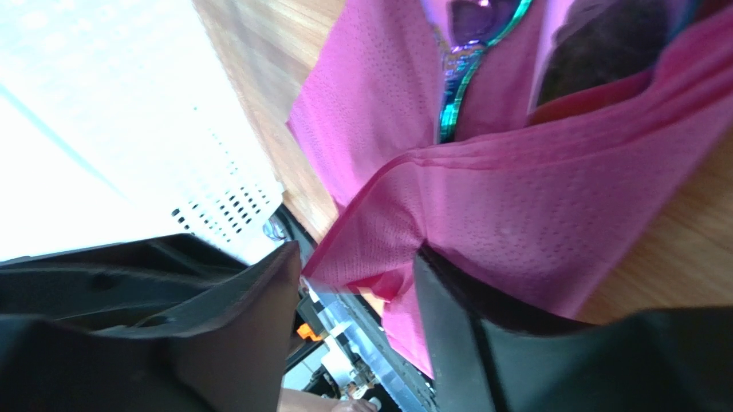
[request] the purple utensil near (453, 86) further than 7.1 inches from cam
(Y/N)
[reply] N.
[request] How much is the distance from the napkin near (516, 198) to the purple utensil near (453, 86)? No need to be exact. Use a full sentence.
[reply] The direct distance between the napkin near (516, 198) and the purple utensil near (453, 86) works out to 1 inch.
[request] Please compute the straight-line distance between the point at (453, 363) and the point at (239, 230). No need to be exact. Use a full sentence.
[reply] A straight line from the point at (453, 363) to the point at (239, 230) would be 12 inches long.
[request] depth of the napkin near (516, 198)
No need to be exact. Use a full sentence.
[reply] The distance from the camera to the napkin near (516, 198) is 3 inches.
[request] Determine whether the point at (378, 241) or the point at (433, 37) is closer to the camera. Use a full sentence.
[reply] Between the point at (378, 241) and the point at (433, 37), the one closer to the camera is the point at (433, 37).
[request] How far do you reckon the point at (570, 157) is from the point at (378, 241)? No need to be exact. Use a full sentence.
[reply] The point at (570, 157) and the point at (378, 241) sit about 3 inches from each other.
